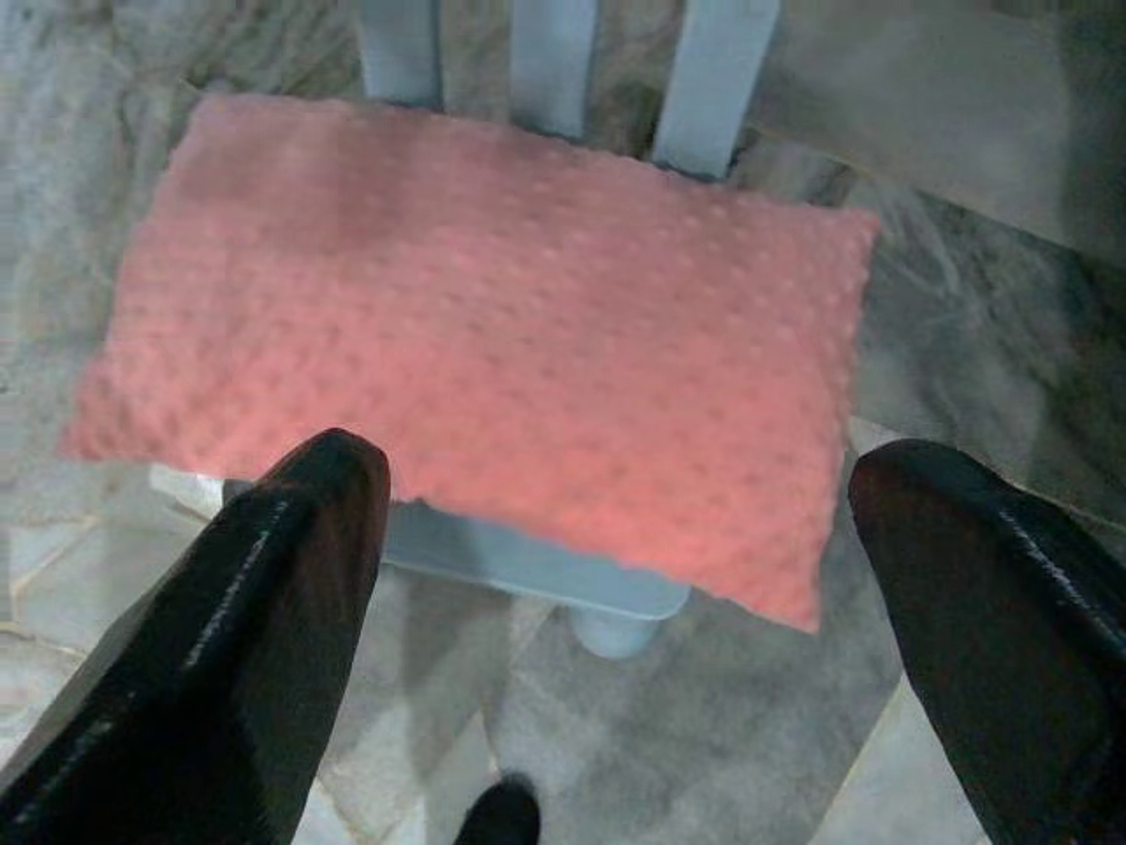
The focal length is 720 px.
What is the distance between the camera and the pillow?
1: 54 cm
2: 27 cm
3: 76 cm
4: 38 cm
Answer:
4
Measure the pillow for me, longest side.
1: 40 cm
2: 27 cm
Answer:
1
